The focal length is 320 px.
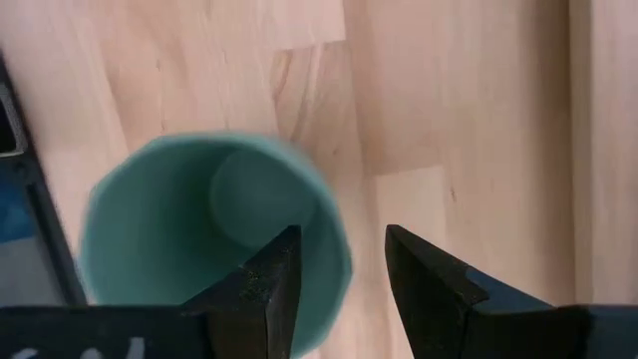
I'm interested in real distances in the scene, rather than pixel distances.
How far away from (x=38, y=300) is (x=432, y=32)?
0.301 m

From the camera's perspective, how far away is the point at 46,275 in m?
0.212

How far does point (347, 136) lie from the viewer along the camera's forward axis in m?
0.188

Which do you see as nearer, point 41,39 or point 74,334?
point 74,334

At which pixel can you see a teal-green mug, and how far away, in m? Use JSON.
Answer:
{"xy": [199, 229], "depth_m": 0.176}

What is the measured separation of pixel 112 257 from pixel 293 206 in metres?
0.100

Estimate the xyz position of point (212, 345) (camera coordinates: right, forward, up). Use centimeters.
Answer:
(-1.2, 3.6, -1.9)

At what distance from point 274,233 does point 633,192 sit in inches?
7.02

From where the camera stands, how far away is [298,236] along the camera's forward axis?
0.096 metres

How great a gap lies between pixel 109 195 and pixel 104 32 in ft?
0.426

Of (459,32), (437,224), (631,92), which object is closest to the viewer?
(631,92)

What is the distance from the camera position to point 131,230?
0.393ft

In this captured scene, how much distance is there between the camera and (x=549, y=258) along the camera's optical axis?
0.655ft

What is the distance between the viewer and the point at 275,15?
0.176 metres

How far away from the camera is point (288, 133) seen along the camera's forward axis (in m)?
0.189

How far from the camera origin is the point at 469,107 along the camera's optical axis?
0.183 metres

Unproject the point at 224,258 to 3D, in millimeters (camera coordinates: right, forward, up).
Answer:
(-51, 180, -44)

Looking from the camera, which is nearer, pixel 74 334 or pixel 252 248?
pixel 74 334
